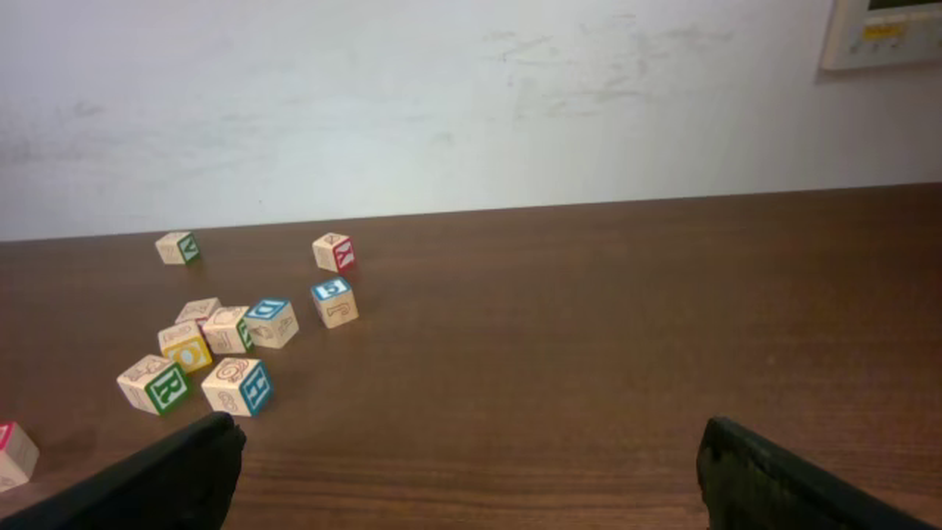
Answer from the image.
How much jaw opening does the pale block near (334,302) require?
33mm
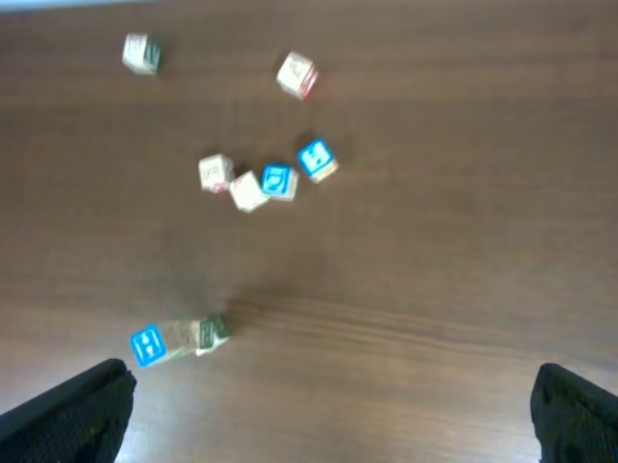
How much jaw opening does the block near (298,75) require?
40mm
